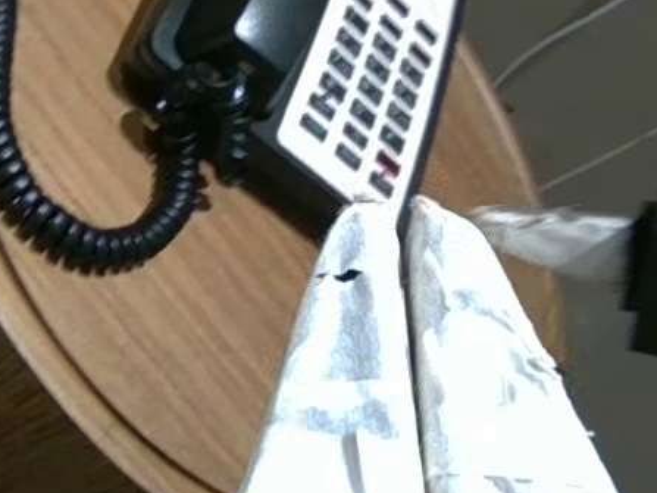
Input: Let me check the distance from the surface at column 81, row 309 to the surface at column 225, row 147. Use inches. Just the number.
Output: 3.6
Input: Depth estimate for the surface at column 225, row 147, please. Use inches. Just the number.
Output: 15.6
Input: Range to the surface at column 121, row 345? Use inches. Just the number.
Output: 14.1
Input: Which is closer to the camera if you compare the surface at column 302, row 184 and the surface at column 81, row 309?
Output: surface at column 81, row 309
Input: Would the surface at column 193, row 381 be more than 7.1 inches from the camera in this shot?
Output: Yes.
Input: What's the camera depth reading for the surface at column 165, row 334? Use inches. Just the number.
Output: 14.8
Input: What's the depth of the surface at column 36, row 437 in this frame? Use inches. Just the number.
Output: 13.6
